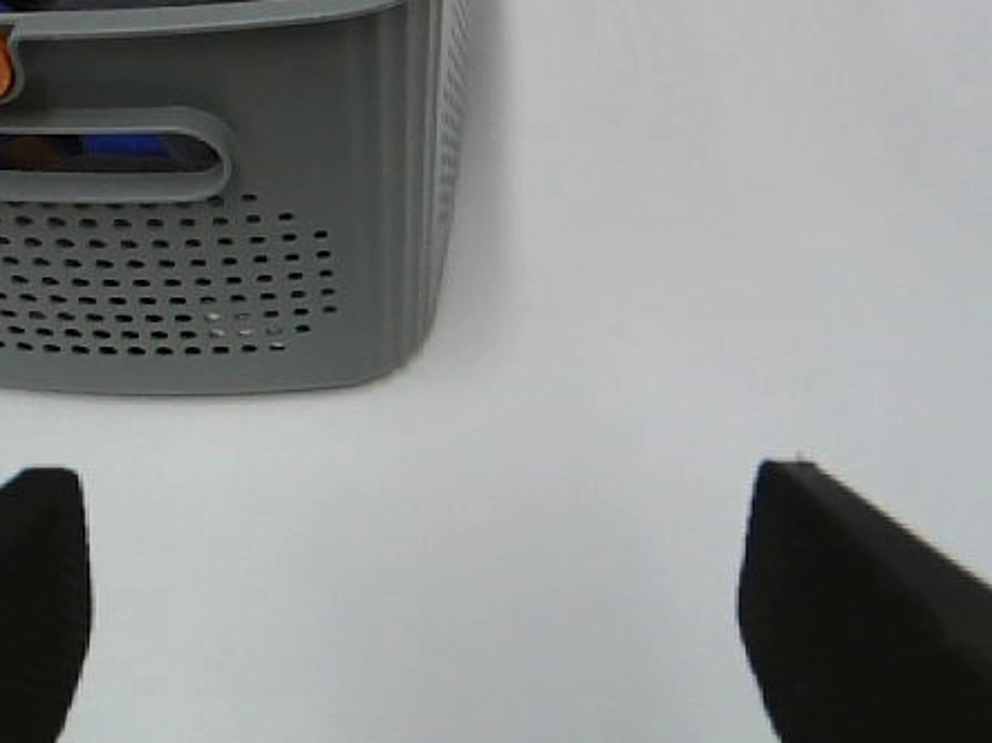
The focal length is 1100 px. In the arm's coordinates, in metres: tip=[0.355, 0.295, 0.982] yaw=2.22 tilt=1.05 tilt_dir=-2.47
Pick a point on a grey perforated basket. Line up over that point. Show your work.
Grey perforated basket: at (151, 258)
Going straight down, the gripper lands: below the picture
Offset right in the picture ≈ -0.087 m
Offset up in the picture ≈ 0.175 m
Picture right, in the arm's axes = (cos(yaw), sin(yaw)) = (cos(2.22), sin(2.22)) = (-0.605, 0.797)
Picture up, in the arm's axes = (-sin(yaw), cos(yaw)) = (-0.797, -0.605)
Move = offset right * picture right + offset up * picture up = -0.087 * (-0.605, 0.797) + 0.175 * (-0.797, -0.605) = (-0.087, -0.175) m
New position = tip + move = (0.355, 0.295) + (-0.087, -0.175) = (0.268, 0.120) m
Length of the move = sqrt((-0.087)^2 + (-0.175)^2) = 0.195 m
Lined up before the move (within 0.02 m)? 0.195 >= 0.02, so no
